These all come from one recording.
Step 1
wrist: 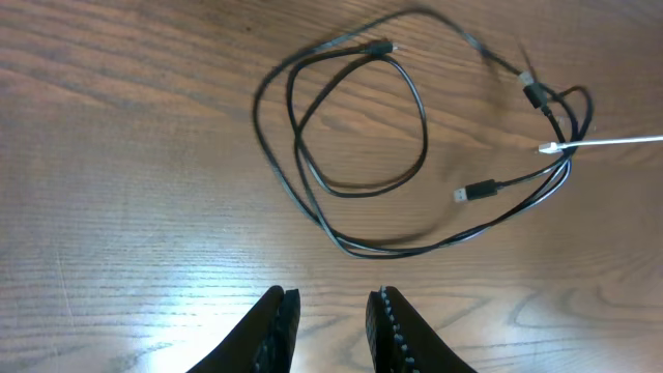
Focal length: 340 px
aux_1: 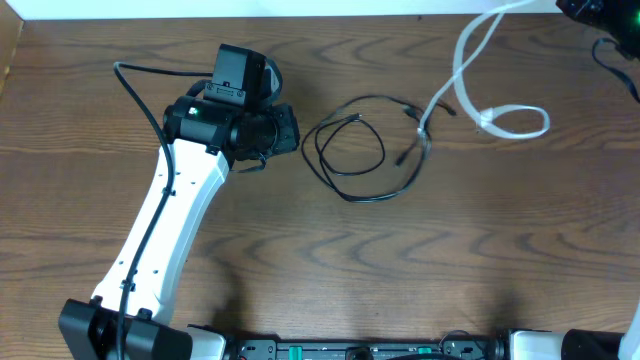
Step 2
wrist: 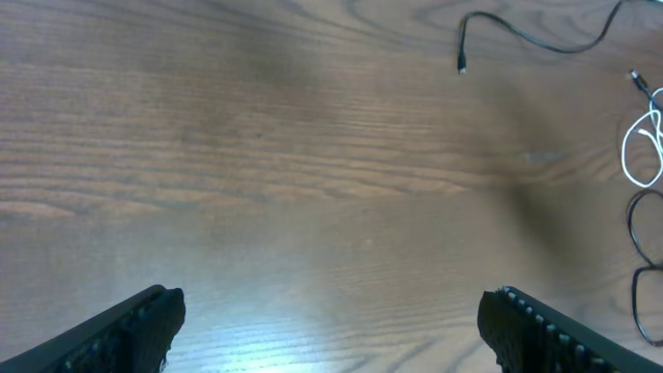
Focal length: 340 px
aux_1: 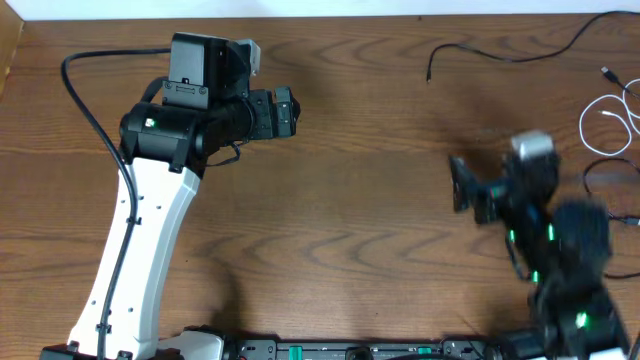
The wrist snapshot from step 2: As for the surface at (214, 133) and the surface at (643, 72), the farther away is the surface at (643, 72).
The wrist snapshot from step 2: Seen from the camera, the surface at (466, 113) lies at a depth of 0.469m.
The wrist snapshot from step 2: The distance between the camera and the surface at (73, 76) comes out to 0.317m.
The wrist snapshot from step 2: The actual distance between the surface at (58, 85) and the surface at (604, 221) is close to 0.743m.
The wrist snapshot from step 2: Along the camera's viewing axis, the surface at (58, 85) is 0.312m out.
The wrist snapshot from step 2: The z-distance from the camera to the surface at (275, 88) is 0.382m.
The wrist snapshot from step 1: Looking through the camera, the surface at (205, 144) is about 0.270m away.
